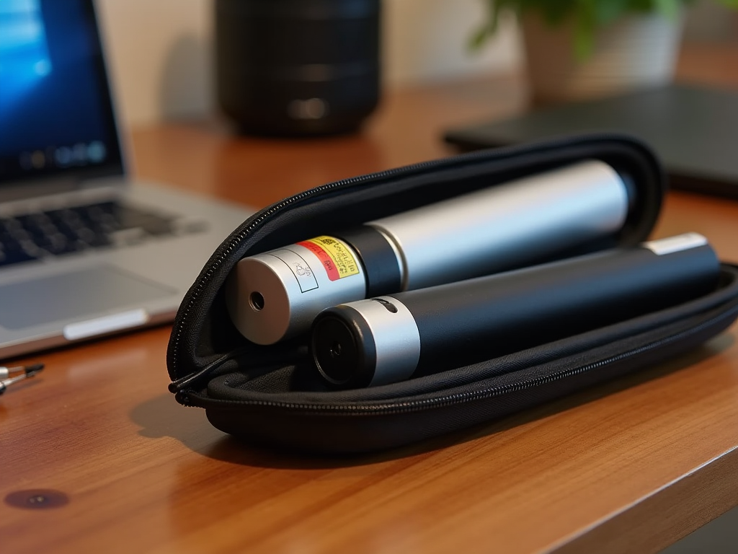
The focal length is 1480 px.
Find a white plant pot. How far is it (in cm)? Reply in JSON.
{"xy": [607, 60], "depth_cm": 100.7}
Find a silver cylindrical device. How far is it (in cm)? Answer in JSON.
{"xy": [427, 248], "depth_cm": 51.9}
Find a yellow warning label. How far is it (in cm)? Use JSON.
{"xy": [333, 256], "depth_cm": 49.2}
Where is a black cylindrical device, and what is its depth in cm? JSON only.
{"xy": [506, 310], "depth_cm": 49.9}
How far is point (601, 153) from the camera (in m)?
0.589
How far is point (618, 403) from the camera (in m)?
0.515
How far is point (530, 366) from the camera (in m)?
0.491
